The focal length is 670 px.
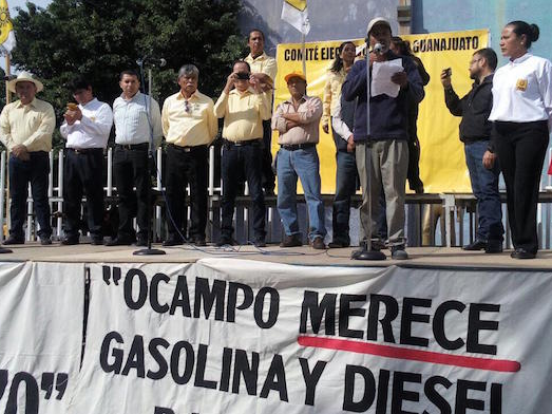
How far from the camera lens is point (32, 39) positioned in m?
13.4

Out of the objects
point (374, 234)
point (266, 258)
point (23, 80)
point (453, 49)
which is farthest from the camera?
point (453, 49)

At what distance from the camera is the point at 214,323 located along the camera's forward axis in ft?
15.5

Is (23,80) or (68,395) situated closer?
(68,395)

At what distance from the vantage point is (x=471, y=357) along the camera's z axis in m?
3.99

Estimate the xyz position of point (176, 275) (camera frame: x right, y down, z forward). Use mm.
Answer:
(-720, 495, 4877)

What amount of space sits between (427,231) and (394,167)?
4041 mm

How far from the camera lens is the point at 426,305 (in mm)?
4141

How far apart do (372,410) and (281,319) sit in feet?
2.77

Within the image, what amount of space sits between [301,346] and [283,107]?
2.86 meters

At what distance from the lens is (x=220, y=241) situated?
266 inches

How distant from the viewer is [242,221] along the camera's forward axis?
30.3 ft

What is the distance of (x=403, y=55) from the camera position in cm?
568

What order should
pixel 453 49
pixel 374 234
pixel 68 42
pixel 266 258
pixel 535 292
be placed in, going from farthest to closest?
1. pixel 68 42
2. pixel 453 49
3. pixel 374 234
4. pixel 266 258
5. pixel 535 292

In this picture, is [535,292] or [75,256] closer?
[535,292]

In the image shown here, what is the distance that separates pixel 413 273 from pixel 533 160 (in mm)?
1627

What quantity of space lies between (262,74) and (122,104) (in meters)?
1.58

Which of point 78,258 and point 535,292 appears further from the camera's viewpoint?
point 78,258

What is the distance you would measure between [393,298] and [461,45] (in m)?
5.61

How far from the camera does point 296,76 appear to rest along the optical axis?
21.5 ft

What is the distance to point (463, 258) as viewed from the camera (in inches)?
196

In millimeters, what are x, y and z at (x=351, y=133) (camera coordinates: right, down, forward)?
(710, -685, 6199)

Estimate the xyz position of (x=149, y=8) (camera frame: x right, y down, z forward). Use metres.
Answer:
(-2.45, -3.84, 13.03)
